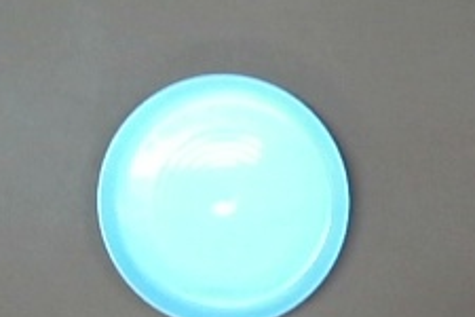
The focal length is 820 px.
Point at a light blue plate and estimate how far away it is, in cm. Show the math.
Position in the image: (222, 180)
Endpoints: (98, 201), (349, 201)
Span in the image = 349 - 98 = 251 px
True span: about 18.5 cm
Distance from the camera = focal length * true span / span in the image = 820 * 18.5 / 251 = 60.4 cm
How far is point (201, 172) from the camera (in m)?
0.61
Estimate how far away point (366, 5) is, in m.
0.61
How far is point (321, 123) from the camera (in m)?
0.61
